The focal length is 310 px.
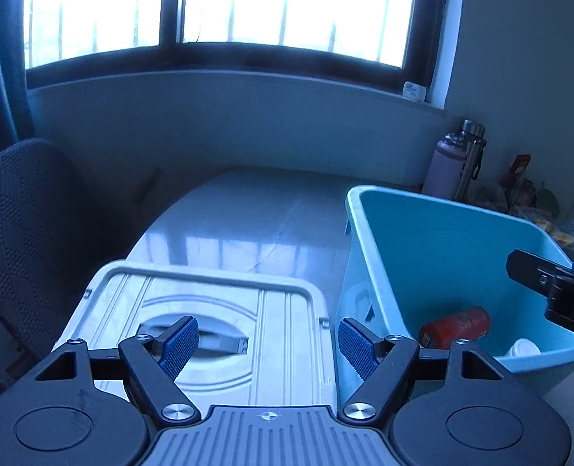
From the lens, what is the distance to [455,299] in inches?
15.00

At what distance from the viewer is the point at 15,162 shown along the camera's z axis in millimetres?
483

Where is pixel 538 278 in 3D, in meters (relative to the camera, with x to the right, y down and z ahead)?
(0.145, 0.023, 0.132)

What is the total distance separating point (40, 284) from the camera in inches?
20.22

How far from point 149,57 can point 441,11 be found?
82.1 cm

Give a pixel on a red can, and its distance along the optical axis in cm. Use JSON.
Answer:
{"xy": [455, 326], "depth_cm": 33.1}

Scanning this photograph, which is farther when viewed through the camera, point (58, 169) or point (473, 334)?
point (58, 169)

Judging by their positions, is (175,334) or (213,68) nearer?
(175,334)

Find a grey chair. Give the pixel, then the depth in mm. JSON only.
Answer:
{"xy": [15, 228], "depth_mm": 473}

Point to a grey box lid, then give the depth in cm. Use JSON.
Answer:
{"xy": [287, 306], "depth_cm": 38.6}

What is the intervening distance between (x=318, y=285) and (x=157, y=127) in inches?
22.45

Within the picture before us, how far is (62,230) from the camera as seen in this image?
60.7 cm

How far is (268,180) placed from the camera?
0.725m

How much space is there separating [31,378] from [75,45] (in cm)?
109.1

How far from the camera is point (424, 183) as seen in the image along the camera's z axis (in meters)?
0.741

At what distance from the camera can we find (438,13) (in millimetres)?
624

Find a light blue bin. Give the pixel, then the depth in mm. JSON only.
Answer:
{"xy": [442, 244], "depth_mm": 347}

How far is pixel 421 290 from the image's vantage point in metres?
0.373

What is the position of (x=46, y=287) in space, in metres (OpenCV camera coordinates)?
(-0.538, 0.114, 0.531)

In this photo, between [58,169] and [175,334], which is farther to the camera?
[58,169]

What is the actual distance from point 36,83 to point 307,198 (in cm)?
95.3
